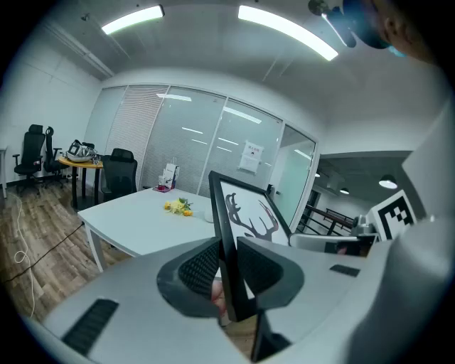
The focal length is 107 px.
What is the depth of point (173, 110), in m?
1.566
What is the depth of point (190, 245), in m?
0.086
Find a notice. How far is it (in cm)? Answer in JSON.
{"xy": [249, 156], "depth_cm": 174.4}
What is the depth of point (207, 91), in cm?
153.9
